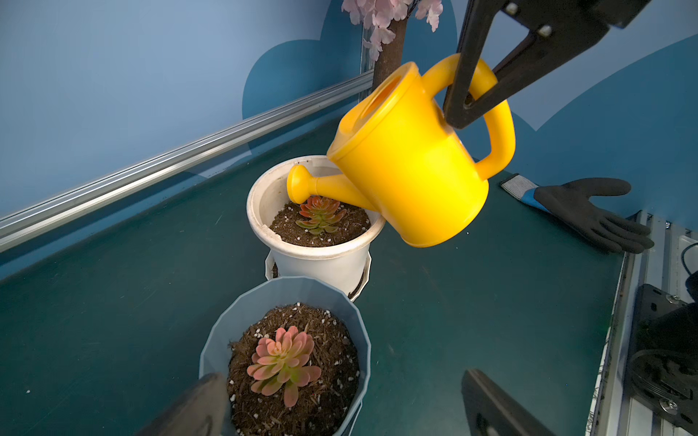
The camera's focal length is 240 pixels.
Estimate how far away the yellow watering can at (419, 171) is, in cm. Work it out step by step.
Actual span ≈ 13.9 cm
Edges: (354, 107), (470, 222)
Span in the image = √((470 − 354)² + (222 − 107)²) = 163 px
Distance from the camera = focal length × actual span ÷ span in the image = 240 × 13.9 ÷ 163 = 20.5 cm
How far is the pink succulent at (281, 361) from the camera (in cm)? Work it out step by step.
Actual span ≈ 6.1 cm
Edges: (255, 350), (317, 378)
Span in the image = √((317 − 255)² + (378 − 350)²) = 68 px
Distance from the camera = focal length × actual span ÷ span in the image = 240 × 6.1 ÷ 68 = 21.5 cm
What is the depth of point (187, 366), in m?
0.301
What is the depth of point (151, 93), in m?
0.406
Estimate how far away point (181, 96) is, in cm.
43.6
